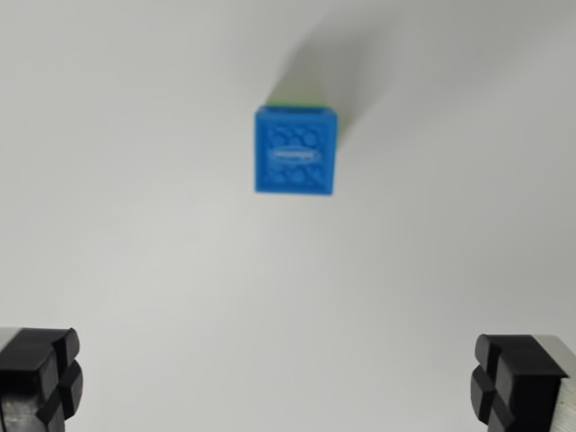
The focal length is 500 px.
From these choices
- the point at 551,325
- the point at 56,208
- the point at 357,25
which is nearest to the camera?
the point at 357,25

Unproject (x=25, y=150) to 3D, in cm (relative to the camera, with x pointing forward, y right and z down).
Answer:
(43.0, -22.6, -5.6)

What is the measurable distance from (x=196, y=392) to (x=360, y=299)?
0.630 ft

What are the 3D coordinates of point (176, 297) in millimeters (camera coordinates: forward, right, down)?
(473, -106, 78)

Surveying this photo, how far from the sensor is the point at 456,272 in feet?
1.516

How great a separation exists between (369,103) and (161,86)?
17.3 centimetres

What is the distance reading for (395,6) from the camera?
1.283 feet

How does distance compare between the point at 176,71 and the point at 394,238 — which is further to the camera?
the point at 394,238

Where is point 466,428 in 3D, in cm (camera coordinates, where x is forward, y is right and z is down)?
(51.5, 18.3, 21.8)

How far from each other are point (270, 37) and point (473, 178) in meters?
0.210

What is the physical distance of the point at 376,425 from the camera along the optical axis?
516 millimetres

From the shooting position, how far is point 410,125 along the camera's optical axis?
0.420 meters

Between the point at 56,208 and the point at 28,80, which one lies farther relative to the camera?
the point at 56,208

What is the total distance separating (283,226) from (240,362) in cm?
14.9

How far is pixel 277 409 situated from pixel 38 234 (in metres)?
0.287

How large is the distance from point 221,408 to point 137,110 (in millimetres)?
306

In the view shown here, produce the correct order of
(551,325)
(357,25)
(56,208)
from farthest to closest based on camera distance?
(551,325) > (56,208) > (357,25)

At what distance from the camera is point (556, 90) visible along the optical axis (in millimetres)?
410

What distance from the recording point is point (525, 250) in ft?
1.491

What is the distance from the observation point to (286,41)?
1.313 feet

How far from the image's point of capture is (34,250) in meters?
0.459

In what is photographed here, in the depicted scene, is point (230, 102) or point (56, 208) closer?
point (230, 102)

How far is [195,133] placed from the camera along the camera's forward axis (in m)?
0.424
